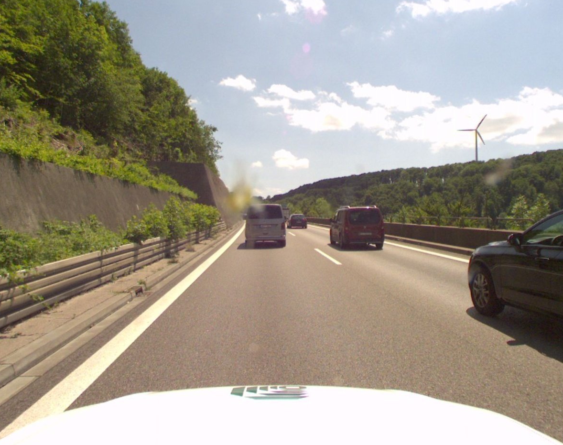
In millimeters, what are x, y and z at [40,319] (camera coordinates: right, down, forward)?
(-3277, 1289, 6167)

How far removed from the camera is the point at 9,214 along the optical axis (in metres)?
9.01

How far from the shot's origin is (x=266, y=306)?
766 cm

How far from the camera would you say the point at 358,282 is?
10.3 m

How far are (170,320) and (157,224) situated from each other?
7.96 metres

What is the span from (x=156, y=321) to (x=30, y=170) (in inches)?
243

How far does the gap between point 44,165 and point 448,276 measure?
10.3 meters

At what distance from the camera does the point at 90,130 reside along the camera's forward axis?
37.3 m

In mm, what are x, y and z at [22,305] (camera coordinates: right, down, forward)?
(-3444, 1079, 6012)

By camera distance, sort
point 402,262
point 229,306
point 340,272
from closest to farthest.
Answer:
point 229,306
point 340,272
point 402,262

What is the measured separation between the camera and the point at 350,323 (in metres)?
6.55

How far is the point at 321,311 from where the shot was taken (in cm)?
719

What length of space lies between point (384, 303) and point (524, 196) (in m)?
17.7

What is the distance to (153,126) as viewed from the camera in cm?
5155

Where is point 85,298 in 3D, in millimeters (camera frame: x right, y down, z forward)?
(-3284, 1254, 7611)

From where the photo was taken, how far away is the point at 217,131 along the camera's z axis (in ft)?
183

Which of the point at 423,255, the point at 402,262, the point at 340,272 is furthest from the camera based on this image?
the point at 423,255

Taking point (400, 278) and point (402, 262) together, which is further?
point (402, 262)

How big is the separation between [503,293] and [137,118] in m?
45.3

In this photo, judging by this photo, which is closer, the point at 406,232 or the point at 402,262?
the point at 402,262

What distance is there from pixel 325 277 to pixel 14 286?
698 cm

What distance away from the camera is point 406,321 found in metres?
6.59

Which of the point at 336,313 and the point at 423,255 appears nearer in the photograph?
the point at 336,313
